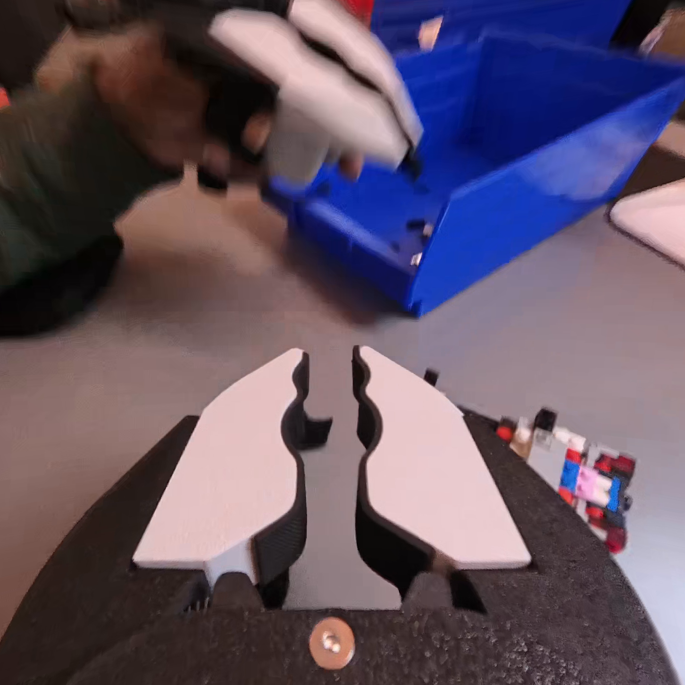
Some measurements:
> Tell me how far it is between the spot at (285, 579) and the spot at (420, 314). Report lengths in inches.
It comes to 7.7 in.
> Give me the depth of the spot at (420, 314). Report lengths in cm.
Estimated at 28.7 cm.
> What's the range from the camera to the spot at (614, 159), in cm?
The depth is 31.9 cm.
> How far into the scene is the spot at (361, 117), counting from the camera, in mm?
Around 166 mm.
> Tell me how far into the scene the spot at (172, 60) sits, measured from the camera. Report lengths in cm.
Somewhere near 20.4 cm.
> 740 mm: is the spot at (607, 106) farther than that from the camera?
no
